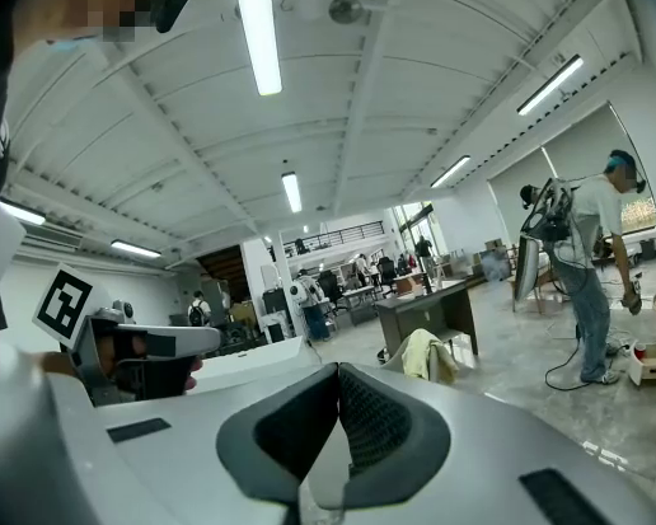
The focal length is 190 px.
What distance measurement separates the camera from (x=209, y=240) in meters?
4.212

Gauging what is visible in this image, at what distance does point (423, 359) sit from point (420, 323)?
1.530 meters

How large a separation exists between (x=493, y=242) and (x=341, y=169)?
3.887 metres

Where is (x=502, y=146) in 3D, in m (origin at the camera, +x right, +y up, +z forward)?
(3.595, 2.518, 2.791)

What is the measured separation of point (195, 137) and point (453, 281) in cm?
301.2

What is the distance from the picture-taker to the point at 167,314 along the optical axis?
13.804 ft

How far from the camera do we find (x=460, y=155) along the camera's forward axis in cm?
310.8

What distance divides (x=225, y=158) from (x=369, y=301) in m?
3.765

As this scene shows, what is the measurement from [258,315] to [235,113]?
3.984 metres

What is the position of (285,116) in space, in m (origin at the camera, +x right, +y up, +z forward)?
(-0.475, 1.565, 1.790)

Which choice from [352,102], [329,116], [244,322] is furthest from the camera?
[244,322]

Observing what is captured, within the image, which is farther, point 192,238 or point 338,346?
point 192,238

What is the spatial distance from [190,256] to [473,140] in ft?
21.084

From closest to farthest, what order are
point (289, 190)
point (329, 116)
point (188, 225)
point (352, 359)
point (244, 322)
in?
point (329, 116), point (352, 359), point (289, 190), point (188, 225), point (244, 322)

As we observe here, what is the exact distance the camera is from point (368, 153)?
9.040ft

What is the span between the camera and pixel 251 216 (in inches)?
151.10

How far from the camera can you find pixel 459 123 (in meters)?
2.211

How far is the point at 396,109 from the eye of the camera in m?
1.936

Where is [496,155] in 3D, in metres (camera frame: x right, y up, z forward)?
(3.684, 2.465, 3.093)

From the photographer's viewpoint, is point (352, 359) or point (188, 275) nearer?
point (352, 359)

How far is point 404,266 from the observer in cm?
488.6

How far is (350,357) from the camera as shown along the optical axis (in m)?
2.419

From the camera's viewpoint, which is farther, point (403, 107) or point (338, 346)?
point (338, 346)
